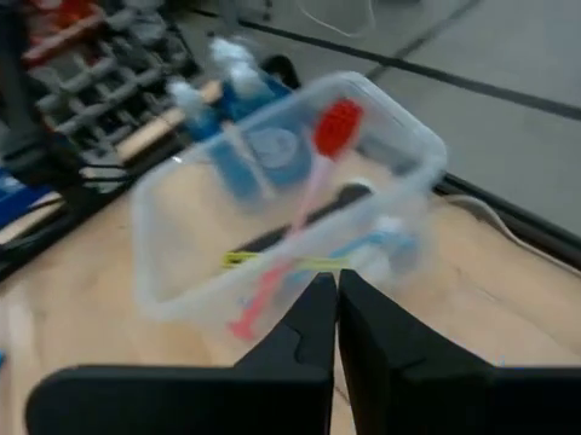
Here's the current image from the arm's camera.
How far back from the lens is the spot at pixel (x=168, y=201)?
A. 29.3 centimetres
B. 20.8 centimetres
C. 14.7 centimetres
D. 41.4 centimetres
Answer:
D
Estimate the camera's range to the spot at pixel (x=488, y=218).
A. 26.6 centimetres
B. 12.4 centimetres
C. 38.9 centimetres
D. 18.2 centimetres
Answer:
C
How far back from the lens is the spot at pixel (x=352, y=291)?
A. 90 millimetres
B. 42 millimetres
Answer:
A
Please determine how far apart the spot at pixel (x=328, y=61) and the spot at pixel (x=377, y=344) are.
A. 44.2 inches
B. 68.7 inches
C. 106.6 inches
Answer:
C
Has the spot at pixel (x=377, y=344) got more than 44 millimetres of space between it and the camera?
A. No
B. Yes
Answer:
B
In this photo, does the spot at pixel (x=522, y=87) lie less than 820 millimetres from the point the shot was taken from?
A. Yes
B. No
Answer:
B
